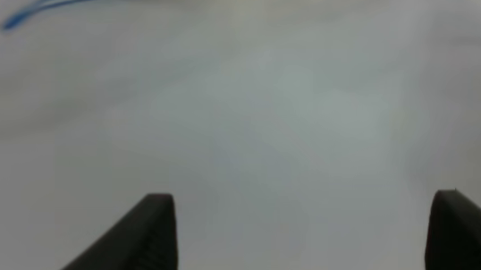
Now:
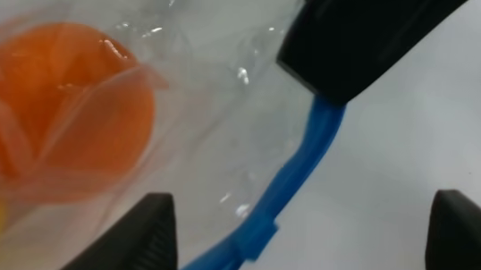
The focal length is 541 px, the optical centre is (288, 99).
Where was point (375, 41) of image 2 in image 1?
out of view
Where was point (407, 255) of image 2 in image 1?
[422, 33]
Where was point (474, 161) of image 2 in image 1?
[476, 4]
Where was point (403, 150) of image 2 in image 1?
out of view
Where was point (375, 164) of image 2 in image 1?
out of view
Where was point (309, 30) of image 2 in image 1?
out of view
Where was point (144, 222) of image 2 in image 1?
on the gripper
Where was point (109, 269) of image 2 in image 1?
on the gripper
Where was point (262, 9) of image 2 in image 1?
out of view
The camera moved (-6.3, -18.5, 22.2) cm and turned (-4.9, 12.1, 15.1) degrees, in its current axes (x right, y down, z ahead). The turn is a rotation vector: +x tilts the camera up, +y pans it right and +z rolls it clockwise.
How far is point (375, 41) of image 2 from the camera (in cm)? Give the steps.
Same point in image 1: out of view, so can't triangulate
Depth ≈ 13.4 cm
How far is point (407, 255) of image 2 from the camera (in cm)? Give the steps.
Same point in image 1: (422, 33)
Lens distortion: small
Corrected for the turn = (422, 33) rotated by (4.9, -12.1, -15.1) degrees = (280, -30)
Parallax in y = -30 - 255 = -285 px
Pixels from centre = -30 - 99 = -129 px
Depth = (focal length · move down - pixels from centre · move ahead) / parallax = (541 · (-18.5) - (-129) · 22.2) / (-285) = (-10008.5 - (-2863.8)) / (-285) = -7144.7 / (-285) = 25.1 cm
